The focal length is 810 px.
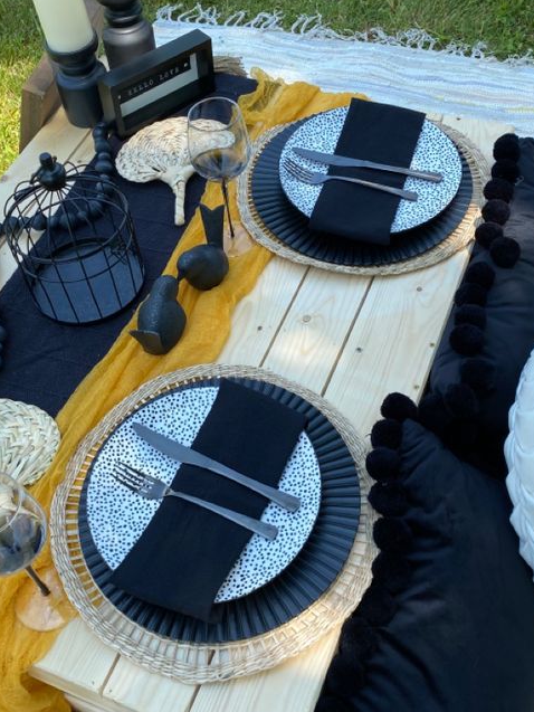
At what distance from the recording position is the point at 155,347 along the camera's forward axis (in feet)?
4.61

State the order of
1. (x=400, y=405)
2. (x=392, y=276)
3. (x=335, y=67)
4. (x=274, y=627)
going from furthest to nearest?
1. (x=335, y=67)
2. (x=392, y=276)
3. (x=400, y=405)
4. (x=274, y=627)

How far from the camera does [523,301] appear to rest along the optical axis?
4.78ft

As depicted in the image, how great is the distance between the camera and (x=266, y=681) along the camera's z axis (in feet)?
3.54

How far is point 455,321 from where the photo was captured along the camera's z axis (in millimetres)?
1421

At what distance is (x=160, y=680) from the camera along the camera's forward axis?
1086mm

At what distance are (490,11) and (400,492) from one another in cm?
236

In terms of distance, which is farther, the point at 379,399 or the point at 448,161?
the point at 448,161

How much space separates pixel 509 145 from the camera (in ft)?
5.35

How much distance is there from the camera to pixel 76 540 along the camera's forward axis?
1192mm

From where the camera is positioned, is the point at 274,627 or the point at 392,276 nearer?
the point at 274,627

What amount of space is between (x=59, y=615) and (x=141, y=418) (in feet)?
1.03

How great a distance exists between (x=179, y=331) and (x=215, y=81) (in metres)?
0.82

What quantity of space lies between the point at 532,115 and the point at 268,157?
128cm

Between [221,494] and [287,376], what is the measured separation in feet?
0.98

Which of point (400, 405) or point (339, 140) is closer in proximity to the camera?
point (400, 405)

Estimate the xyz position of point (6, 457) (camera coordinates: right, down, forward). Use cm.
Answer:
(-43, 17, 131)

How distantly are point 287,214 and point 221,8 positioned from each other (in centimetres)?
191

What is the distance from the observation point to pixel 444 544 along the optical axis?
1186 millimetres

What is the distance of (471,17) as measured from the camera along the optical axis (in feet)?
9.70

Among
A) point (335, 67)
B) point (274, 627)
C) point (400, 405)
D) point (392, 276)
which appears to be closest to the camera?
point (274, 627)

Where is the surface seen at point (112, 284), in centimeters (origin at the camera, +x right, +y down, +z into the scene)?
(-31, -14, 160)

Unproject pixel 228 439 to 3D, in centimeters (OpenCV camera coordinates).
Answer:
(-6, 13, 123)
